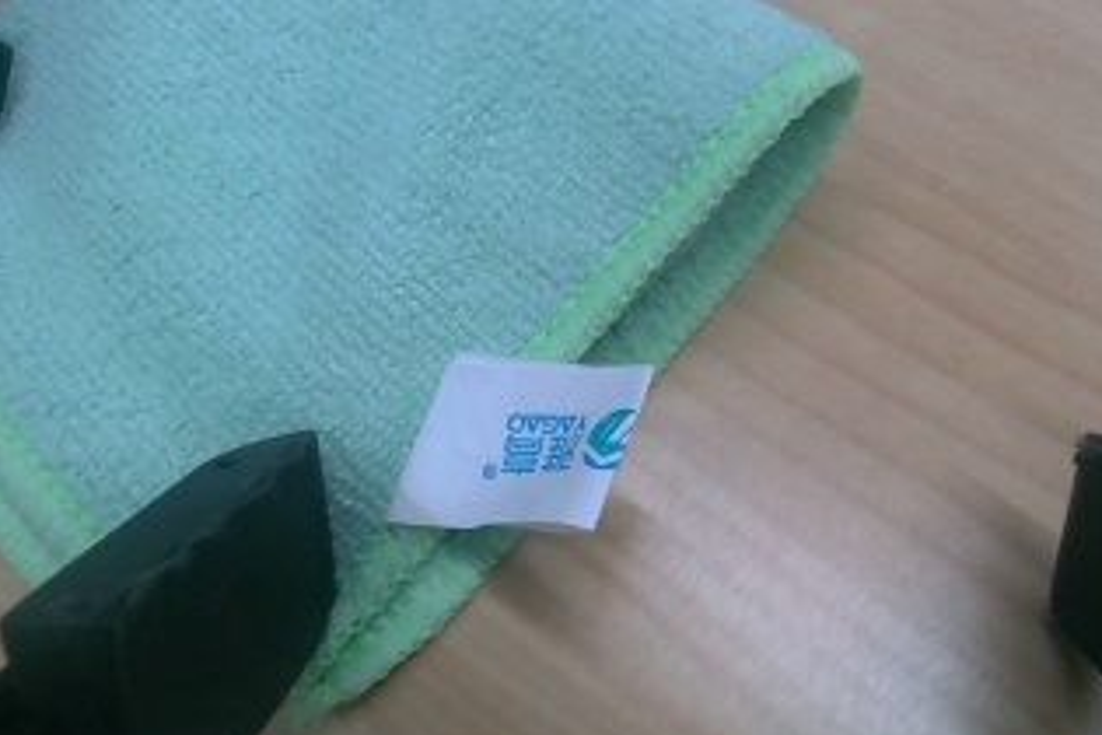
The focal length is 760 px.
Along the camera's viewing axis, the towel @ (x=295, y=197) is 9.6 centimetres out.
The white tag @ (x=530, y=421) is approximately 2.3 centimetres in width.
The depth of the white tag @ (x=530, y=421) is 8.1 centimetres.
